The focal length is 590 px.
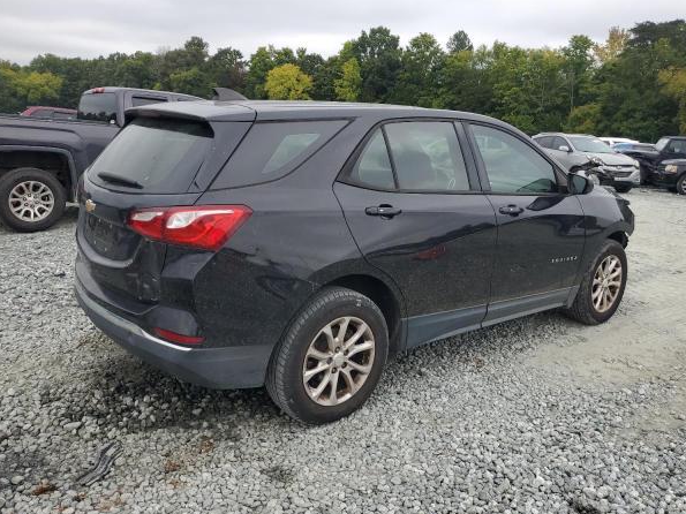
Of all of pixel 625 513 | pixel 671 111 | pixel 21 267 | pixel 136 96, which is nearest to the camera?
pixel 625 513

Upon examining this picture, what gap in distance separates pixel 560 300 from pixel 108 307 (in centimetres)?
327

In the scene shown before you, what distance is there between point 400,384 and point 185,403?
1.33 metres

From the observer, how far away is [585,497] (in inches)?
106

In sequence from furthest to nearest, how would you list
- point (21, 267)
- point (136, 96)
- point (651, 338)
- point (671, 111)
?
point (671, 111) → point (136, 96) → point (21, 267) → point (651, 338)

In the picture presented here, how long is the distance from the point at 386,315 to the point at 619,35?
226ft

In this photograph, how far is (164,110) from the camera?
322cm

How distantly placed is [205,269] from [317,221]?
0.61 m

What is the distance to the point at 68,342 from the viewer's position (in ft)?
13.4

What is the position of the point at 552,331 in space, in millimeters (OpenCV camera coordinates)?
(1723, 610, 4807)

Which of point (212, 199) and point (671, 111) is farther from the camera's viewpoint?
point (671, 111)

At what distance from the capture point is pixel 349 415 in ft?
10.9

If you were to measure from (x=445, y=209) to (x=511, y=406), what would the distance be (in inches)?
49.1

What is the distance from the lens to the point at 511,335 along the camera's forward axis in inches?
184

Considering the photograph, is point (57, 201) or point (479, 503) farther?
point (57, 201)

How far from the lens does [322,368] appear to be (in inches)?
122

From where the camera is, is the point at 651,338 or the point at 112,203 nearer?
the point at 112,203

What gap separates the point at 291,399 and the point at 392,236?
1.02 meters

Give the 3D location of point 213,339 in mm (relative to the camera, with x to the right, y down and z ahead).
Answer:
(-611, 390, 2774)

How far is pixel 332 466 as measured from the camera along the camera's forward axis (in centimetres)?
285

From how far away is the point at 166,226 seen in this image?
2683 mm

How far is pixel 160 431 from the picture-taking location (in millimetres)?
3059

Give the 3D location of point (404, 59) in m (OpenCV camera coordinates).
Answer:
(7.27, -23.51, 69.46)
